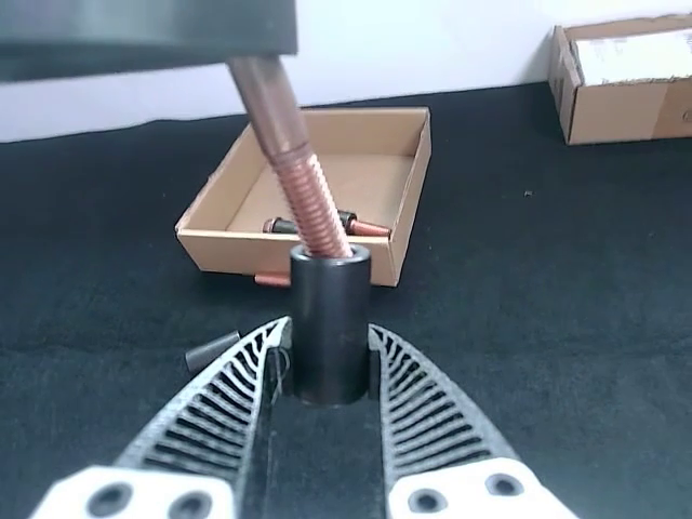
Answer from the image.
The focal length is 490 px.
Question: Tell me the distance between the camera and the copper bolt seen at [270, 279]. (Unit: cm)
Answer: 35

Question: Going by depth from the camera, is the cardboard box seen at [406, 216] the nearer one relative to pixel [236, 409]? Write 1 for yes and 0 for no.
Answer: 0

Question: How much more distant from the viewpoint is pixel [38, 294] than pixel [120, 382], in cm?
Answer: 8

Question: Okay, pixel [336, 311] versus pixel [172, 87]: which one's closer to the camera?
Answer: pixel [336, 311]

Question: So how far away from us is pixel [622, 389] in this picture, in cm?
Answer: 24

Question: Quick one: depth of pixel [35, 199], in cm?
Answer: 51

